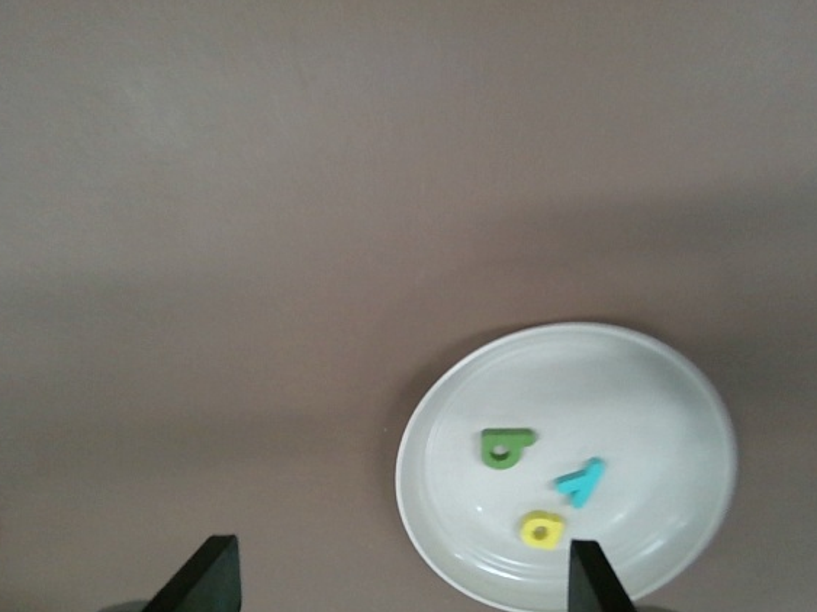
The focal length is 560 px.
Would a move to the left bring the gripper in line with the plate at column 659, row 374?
no
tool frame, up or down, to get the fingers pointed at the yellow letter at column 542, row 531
down
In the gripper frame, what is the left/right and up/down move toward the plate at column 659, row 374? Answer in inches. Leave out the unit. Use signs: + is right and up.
[5, 1]
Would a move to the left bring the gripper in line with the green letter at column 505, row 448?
no
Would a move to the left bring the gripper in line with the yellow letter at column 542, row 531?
no
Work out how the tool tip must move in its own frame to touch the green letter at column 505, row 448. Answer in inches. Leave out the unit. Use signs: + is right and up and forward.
[2, -1, 7]
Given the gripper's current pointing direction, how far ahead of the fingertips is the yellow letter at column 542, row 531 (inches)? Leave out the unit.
8
